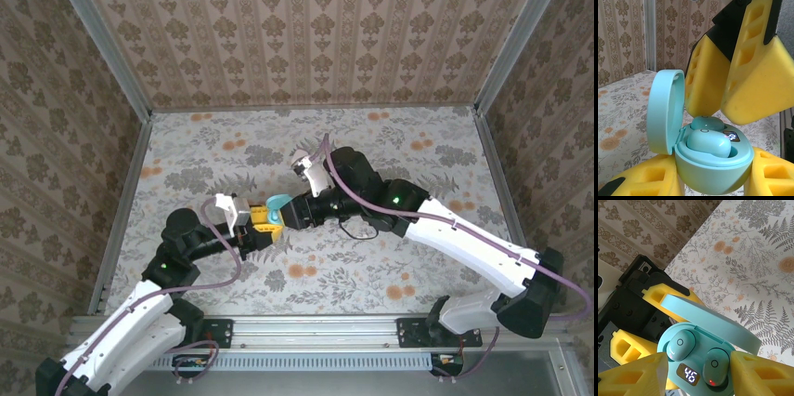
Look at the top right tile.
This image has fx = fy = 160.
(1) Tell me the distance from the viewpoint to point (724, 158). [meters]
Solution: I'd say 0.065 meters.
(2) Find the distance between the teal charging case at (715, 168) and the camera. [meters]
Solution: Estimated at 0.062 meters.
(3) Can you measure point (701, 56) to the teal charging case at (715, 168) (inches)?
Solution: approx 3.2 inches
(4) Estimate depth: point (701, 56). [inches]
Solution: I'd estimate 4.7 inches.
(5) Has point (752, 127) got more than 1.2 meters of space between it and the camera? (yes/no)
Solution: no
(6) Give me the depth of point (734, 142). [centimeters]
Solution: Estimated at 7.9 centimeters.
